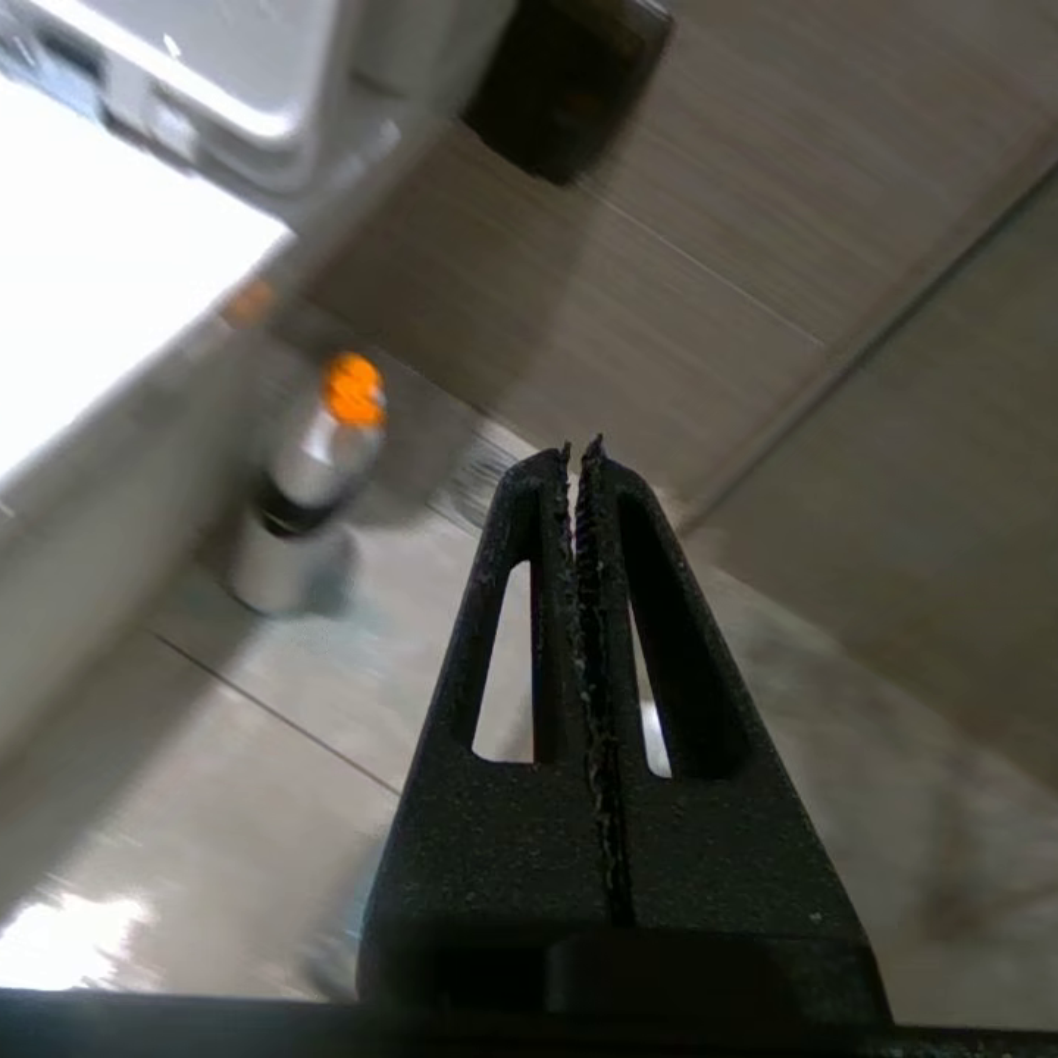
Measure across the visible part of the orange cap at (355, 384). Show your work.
True size ~ 4.4 cm
Opposite edges: (355, 353), (355, 425)
Apparent size = 425 - 353 = 72 px
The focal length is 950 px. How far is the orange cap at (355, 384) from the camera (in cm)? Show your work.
Distance = focal length * true size / apparent size = 950 * 4.4 / 72 = 58.1 cm
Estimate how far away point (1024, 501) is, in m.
0.713
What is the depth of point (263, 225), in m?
0.395
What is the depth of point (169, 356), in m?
0.367
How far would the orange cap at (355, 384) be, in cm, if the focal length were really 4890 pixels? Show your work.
Distance = focal length * true size / apparent size = 4890 * 4.4 / 72 = 298.8 cm
